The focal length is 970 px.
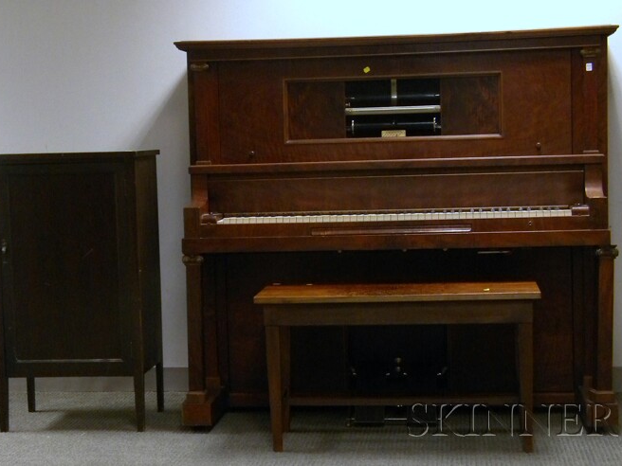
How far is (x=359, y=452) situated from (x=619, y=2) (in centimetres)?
218

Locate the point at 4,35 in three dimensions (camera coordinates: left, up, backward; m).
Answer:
(1.41, 0.91, -4.47)

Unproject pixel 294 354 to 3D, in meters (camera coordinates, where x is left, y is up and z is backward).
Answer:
(0.07, -0.51, -4.06)

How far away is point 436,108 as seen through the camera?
3.91 metres

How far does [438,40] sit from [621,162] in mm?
1011

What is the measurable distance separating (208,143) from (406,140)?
2.62 ft

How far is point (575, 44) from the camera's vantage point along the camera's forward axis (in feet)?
12.4

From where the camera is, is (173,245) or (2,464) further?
(173,245)

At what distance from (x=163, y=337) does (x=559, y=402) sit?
1794 millimetres

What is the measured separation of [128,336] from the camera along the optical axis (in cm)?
392

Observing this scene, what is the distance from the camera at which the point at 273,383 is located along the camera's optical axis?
11.6 ft

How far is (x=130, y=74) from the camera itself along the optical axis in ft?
14.5

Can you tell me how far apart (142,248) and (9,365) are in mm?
731

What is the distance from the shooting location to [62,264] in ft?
12.9

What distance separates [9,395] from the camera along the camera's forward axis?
4444 mm

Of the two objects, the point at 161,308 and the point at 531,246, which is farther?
the point at 161,308

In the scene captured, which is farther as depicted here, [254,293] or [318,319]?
[254,293]

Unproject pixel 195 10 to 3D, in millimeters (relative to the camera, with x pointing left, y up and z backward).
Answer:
(515, 994, -4348)

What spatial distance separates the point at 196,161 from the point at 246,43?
51cm

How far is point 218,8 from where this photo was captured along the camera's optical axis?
4333mm

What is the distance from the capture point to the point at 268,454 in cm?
356
